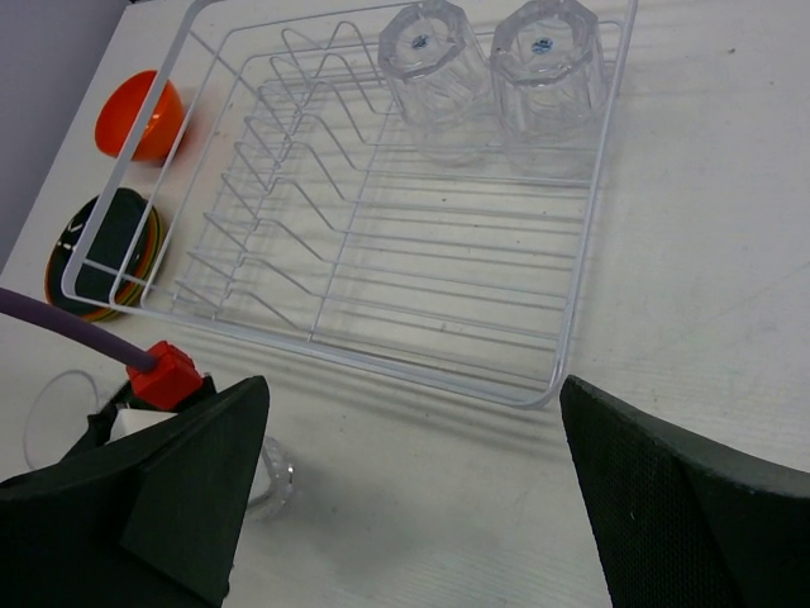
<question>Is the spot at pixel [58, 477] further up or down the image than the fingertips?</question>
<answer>down</answer>
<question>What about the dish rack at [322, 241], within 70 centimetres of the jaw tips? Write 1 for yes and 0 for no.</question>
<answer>1</answer>
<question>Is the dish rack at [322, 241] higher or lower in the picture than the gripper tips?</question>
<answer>higher</answer>
